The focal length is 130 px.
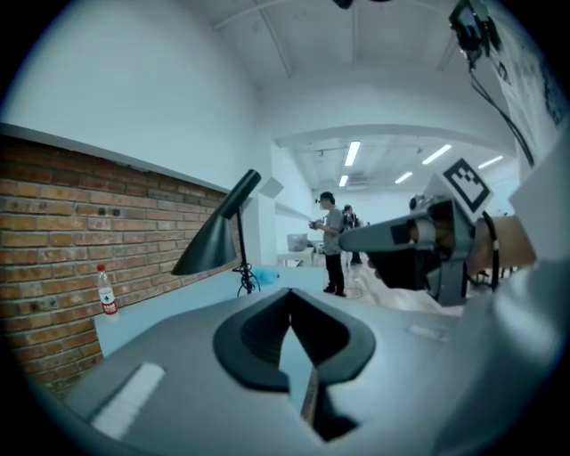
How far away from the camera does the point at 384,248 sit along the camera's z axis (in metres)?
0.11

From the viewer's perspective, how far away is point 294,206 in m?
2.88

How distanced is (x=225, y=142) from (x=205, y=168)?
1.151ft

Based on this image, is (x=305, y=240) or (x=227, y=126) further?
(x=305, y=240)

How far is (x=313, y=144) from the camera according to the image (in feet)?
10.11

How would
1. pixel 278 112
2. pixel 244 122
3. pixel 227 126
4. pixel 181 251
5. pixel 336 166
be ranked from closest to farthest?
pixel 181 251, pixel 227 126, pixel 244 122, pixel 278 112, pixel 336 166

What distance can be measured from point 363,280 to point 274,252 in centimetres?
197.2

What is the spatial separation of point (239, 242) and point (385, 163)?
208.28 inches

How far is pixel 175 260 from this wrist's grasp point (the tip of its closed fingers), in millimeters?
887

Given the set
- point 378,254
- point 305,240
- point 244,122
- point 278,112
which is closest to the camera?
point 378,254

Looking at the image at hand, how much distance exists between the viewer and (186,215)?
76.2 cm

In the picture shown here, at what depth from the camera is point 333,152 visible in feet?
11.22

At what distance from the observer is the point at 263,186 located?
133.8 centimetres

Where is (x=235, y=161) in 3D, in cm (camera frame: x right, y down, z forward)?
(-44.4, -56.3, 107.1)

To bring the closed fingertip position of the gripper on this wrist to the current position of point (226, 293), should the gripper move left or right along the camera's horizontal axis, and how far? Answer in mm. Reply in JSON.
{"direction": "left", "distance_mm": 340}

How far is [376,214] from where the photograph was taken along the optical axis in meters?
4.85

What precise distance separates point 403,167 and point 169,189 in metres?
6.50

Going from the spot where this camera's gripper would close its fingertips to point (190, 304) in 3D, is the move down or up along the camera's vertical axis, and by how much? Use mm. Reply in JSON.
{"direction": "down", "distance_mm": 329}

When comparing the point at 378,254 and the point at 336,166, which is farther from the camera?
the point at 336,166

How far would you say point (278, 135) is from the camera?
1372 mm

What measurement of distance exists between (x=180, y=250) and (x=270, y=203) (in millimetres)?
1115

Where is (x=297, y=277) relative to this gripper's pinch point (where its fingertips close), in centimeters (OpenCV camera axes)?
(6.8, 31.2, 80.0)

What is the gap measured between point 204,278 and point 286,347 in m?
0.81

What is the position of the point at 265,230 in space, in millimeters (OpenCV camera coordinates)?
(-226, 50, 1473)

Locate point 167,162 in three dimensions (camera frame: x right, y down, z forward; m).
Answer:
(-0.600, -0.321, 0.512)

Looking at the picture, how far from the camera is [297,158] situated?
11.691 feet

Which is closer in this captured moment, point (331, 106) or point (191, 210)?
point (191, 210)
